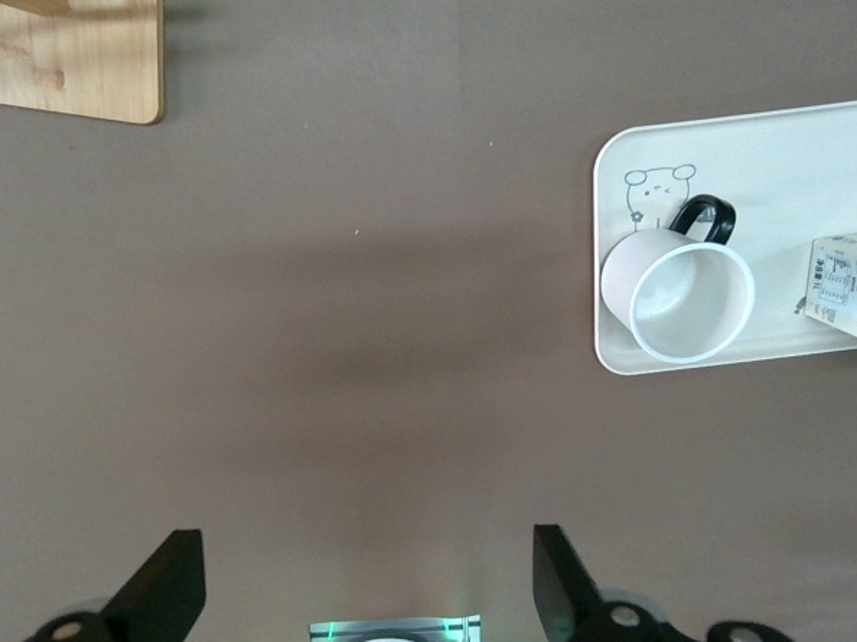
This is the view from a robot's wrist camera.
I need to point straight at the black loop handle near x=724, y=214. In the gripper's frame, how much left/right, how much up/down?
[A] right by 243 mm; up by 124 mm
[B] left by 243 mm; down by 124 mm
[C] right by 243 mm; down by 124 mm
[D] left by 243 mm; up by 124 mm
[A]
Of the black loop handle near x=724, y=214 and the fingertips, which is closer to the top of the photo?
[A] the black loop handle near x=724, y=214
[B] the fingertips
[A]
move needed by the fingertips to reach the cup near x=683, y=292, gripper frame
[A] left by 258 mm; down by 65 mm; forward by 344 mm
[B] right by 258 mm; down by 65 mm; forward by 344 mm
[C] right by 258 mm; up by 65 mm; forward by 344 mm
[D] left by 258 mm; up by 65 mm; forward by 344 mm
[C]
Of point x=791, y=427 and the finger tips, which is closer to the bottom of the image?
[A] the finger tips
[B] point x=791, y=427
[A]
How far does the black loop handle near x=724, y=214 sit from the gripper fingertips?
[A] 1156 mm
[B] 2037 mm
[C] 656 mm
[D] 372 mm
[D]
